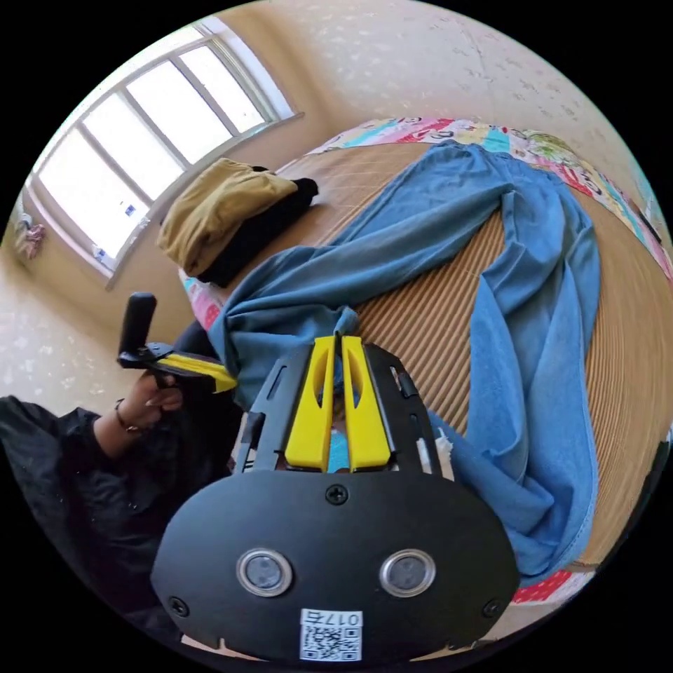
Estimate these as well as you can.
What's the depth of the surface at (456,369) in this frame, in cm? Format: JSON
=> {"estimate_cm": 16.9}
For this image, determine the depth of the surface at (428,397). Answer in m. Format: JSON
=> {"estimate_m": 0.168}
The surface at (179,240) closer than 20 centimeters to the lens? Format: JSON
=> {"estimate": false}
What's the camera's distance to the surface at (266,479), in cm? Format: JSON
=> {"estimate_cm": 4.7}
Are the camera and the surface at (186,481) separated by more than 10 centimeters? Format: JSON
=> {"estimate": true}
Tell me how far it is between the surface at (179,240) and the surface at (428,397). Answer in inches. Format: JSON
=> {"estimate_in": 20.3}
